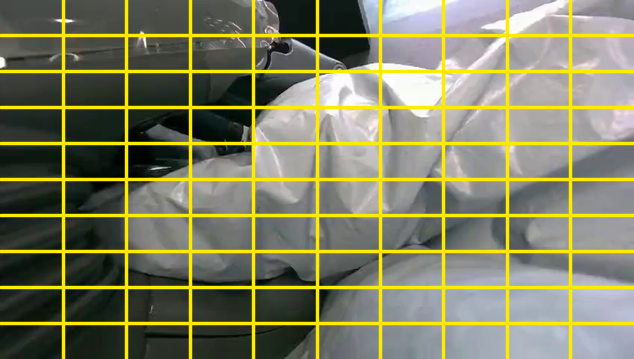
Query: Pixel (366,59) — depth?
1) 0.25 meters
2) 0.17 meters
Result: 1
